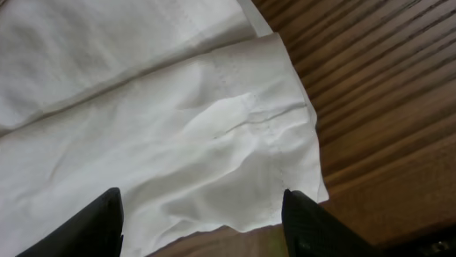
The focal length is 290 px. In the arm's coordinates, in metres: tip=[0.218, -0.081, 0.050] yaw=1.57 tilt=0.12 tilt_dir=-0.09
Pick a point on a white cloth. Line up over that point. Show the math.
White cloth: pixel (192, 136)
Spot straight below the gripper: (210, 110)
Offset right in the image ~ -0.009 m
Offset up in the image ~ -0.018 m
Image right, in the arm's axes = (cos(yaw), sin(yaw)) = (cos(1.57), sin(1.57)) = (0.001, 1.000)
Image up, in the arm's axes = (-sin(yaw), cos(yaw)) = (-1.000, 0.001)
Move = offset right * image right + offset up * image up = -0.009 * (0.001, 1.000) + (-0.018) * (-1.000, 0.001) = (0.018, -0.009) m
Target = tip + move = (0.218, -0.081) + (0.018, -0.009) = (0.236, -0.090) m
Distance to move = sqrt(0.018**2 + (-0.009)**2) = 0.02012 m
Lined up before the move (within 0.02 m)? 0.02012 >= 0.02, so no
